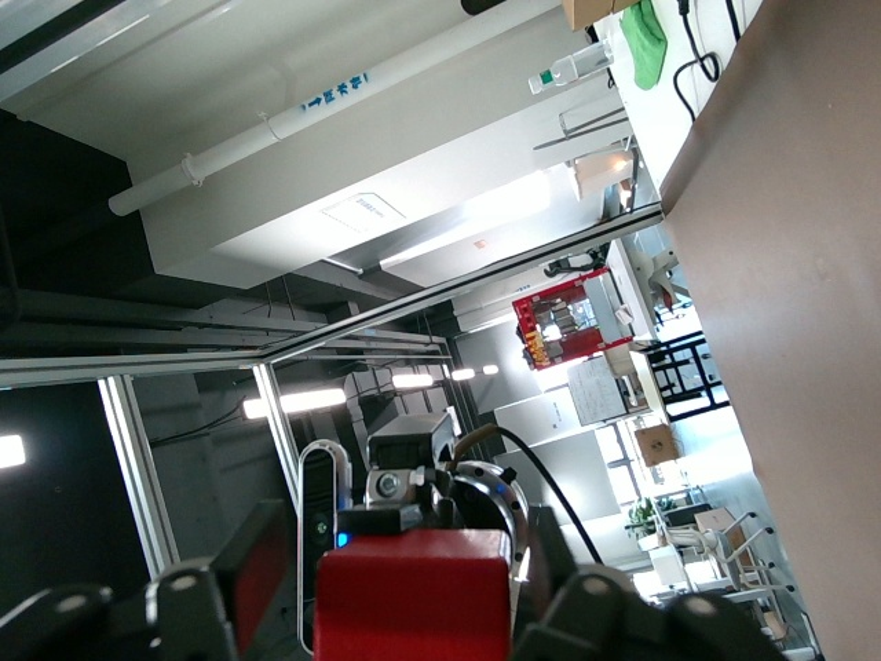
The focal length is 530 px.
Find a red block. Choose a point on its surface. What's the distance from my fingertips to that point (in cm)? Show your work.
Where the fingertips would meet: at (409, 526), depth ≈ 16.4 cm
Red block: at (420, 595), depth ≈ 18.2 cm
Ahead = object depth − fingertip depth = 18.2 − 16.4 = 1.8 cm
Right of the fingertips ≈ 0.3 cm
Down from the fingertips ≈ 3.0 cm
Total distance = √(ahead² + right² + down²) = √(1.8² + 0.3² + 3.0²) = 3.5 cm
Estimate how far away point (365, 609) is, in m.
0.182
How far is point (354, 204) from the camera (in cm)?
318.2
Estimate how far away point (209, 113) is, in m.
3.084
